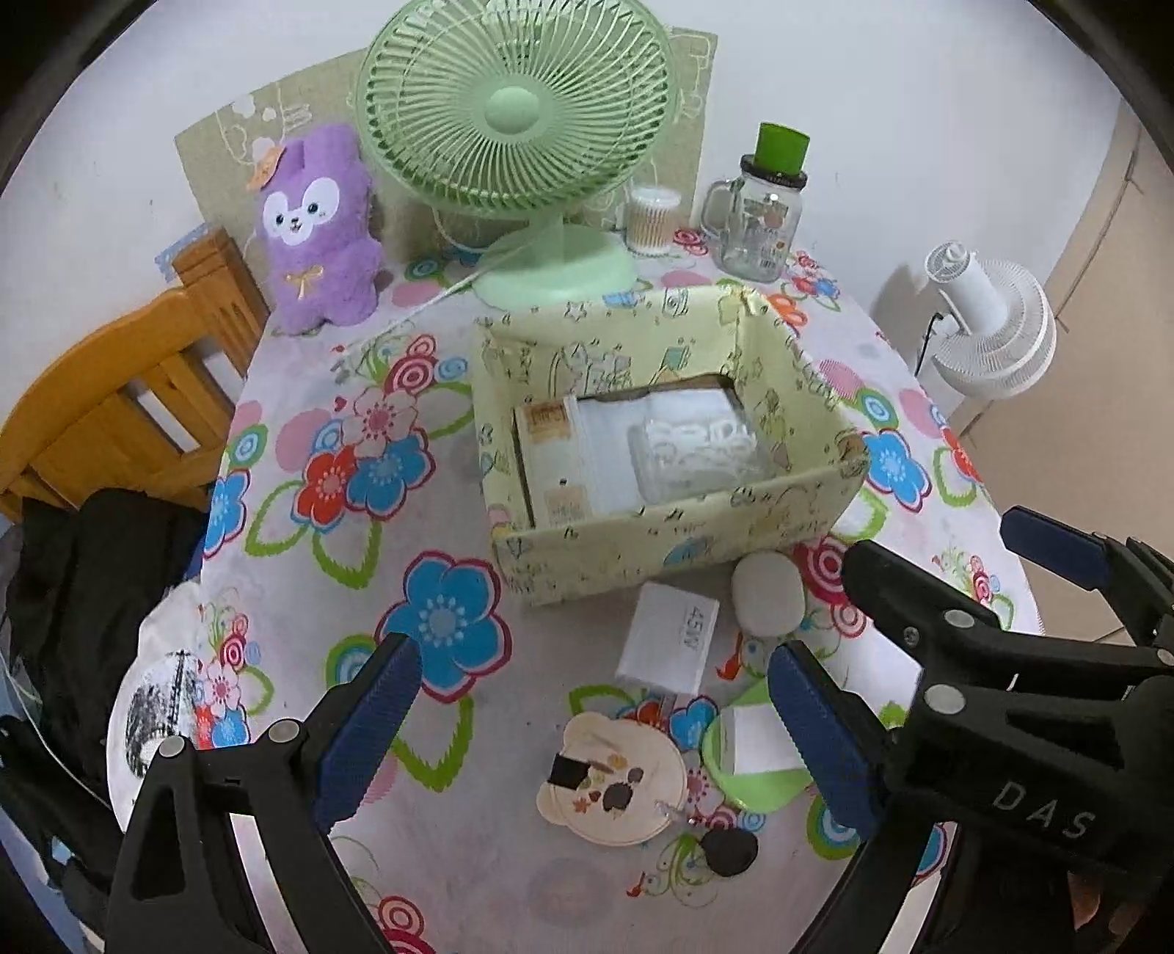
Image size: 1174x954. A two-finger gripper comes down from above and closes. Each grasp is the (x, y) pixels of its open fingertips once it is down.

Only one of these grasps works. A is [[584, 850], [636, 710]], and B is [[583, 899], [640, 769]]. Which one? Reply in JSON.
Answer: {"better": "A", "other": "finger_hits_object"}

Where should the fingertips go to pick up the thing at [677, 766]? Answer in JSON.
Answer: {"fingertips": [[544, 827], [680, 743]]}

